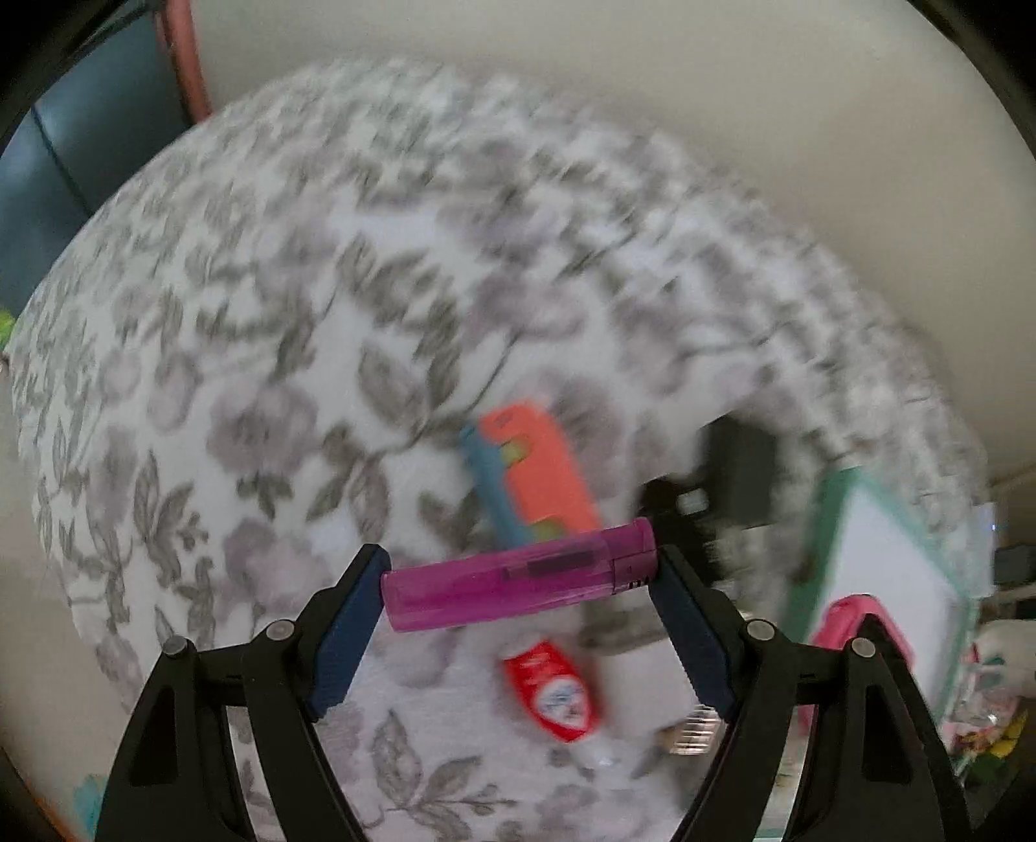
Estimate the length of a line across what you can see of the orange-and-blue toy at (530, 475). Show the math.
Actual size ≈ 4.5 cm
Edges: (480, 496), (573, 459)
Size in the image = sqrt((573 - 480)^2 + (496 - 459)^2) = 100 px
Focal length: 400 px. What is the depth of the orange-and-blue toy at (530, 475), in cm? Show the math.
Depth = focal length * actual size / size in the image = 400 * 4.5 / 100 = 18.0 cm
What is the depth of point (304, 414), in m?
0.188
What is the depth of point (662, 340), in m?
0.226
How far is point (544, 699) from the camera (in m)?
0.142
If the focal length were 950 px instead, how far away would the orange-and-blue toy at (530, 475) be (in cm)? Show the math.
Depth = focal length * actual size / size in the image = 950 * 4.5 / 100 = 42.8 cm
